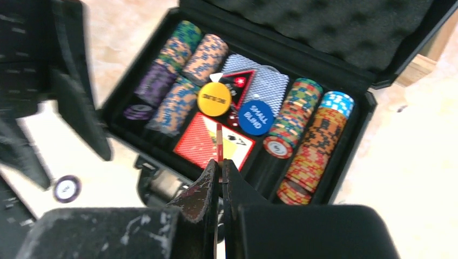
1. In which direction and by how much should the end effector translate sideways to align with the blue button at (255, 111)? Tell me briefly.
It comes to 1.6 inches right.
2. Sideways distance, fingertips to the yellow button at (214, 97)? Tell me briefly.
Just about 0.6 inches left.
